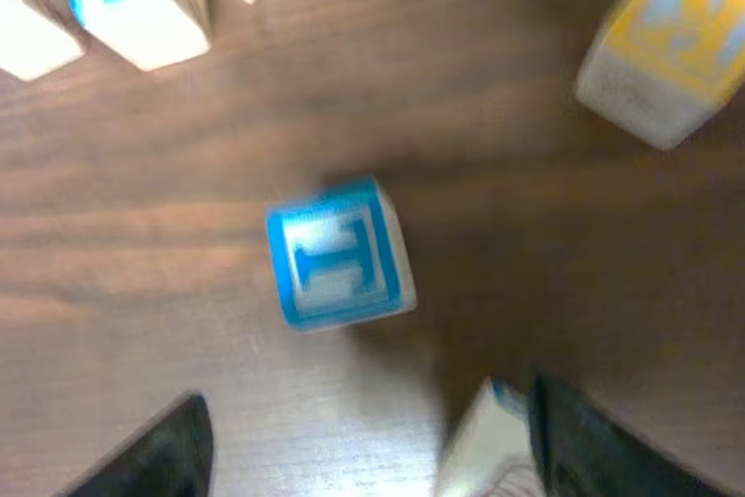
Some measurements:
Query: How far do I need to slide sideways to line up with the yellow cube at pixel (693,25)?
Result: right by 7.6 cm
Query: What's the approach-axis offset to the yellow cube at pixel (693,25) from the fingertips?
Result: 5.2 cm
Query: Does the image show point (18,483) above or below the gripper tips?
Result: below
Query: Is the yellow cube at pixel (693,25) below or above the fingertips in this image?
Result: above
